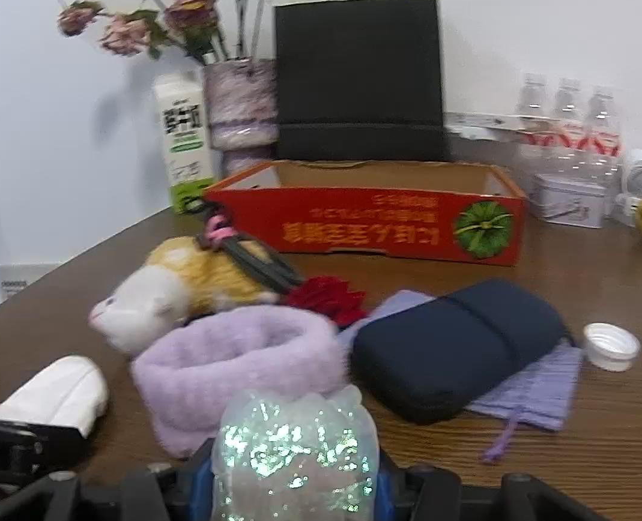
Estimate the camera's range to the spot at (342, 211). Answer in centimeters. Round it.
Maybe 44 cm.

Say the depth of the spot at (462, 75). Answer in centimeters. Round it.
Close to 68 cm.

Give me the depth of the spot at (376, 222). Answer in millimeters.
About 433 mm from the camera.

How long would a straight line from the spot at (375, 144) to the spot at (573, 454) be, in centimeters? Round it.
Somewhere around 54 cm.

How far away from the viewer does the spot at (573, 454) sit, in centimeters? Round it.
18 cm from the camera.

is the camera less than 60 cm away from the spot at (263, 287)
yes

